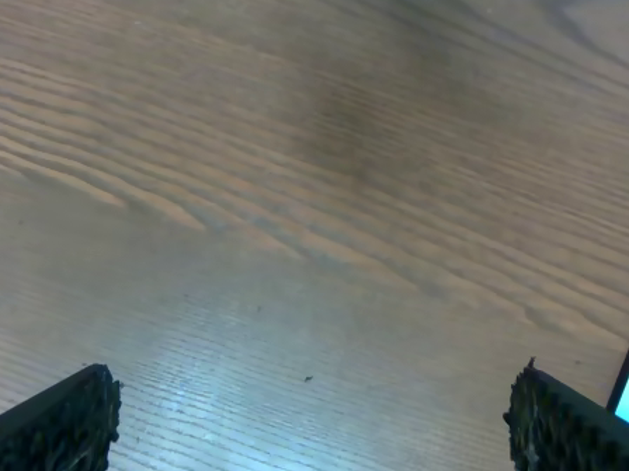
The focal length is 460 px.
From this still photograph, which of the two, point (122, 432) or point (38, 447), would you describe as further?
point (122, 432)

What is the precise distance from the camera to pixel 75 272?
0.32 metres

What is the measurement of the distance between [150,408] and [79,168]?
178mm

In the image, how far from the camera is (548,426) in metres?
0.08

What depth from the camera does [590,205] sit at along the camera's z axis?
340 millimetres

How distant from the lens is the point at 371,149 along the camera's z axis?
13.25 inches

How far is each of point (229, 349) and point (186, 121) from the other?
6.61 inches

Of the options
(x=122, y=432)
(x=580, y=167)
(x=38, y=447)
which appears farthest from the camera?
(x=580, y=167)

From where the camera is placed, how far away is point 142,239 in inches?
12.81

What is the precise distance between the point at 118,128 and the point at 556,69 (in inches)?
13.11

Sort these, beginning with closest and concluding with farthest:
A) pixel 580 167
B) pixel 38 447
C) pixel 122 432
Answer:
pixel 38 447
pixel 122 432
pixel 580 167

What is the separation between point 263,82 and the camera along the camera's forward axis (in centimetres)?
33.7

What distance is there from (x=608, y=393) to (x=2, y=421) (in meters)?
0.38

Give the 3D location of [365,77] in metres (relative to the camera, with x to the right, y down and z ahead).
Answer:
(0.038, -0.118, 0.340)

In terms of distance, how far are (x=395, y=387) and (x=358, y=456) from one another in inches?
2.13

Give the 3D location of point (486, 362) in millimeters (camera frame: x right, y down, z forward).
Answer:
(124, 92, 328)

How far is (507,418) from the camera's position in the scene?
321 millimetres

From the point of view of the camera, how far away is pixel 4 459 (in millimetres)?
64

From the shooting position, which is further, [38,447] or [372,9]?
[372,9]

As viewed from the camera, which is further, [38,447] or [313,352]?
[313,352]

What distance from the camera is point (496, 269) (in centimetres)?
33.3

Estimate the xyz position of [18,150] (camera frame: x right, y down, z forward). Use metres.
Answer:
(-0.213, -0.061, 0.327)

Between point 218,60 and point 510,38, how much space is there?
223mm
